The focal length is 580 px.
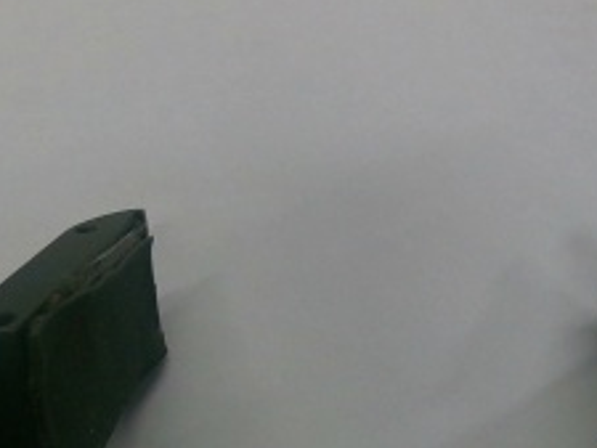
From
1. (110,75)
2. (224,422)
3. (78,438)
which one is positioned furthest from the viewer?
(110,75)

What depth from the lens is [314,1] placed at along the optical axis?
6.41 inches

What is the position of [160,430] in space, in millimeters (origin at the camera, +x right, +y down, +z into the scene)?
(-22, 33, 93)

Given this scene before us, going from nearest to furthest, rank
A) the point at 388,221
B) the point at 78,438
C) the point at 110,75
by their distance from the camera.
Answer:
the point at 78,438, the point at 388,221, the point at 110,75

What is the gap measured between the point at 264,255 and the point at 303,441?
37mm

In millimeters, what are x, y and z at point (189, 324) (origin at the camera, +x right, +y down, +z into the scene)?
(-19, 18, 104)

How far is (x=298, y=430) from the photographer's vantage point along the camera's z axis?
0.091m

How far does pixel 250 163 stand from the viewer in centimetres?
12.7

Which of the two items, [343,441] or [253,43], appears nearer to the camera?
[343,441]

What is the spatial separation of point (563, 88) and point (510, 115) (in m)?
0.018

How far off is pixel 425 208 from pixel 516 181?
0.071 feet

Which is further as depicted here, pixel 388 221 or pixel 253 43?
pixel 253 43

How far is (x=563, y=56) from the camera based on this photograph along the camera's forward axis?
145mm

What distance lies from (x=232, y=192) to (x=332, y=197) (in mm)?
21

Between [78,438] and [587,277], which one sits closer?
[78,438]

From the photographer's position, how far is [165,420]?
0.308ft

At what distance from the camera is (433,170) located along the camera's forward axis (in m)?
0.123

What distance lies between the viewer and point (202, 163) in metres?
0.128

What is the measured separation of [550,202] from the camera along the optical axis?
11.6 centimetres

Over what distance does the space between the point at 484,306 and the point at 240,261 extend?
0.047m

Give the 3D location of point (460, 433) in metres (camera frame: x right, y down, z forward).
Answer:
(0.026, 0.034, 0.089)

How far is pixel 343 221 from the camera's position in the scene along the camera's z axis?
0.116 m

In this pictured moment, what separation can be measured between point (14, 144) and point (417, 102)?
0.092m
